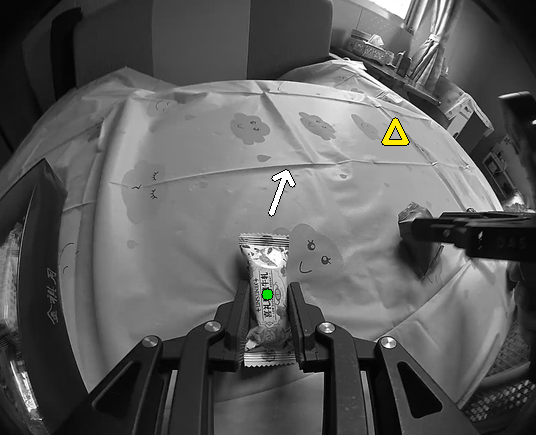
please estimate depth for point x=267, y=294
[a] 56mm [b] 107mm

b

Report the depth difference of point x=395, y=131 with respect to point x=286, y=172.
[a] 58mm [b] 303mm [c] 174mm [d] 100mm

d

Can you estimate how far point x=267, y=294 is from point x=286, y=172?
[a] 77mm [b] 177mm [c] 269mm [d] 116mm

d

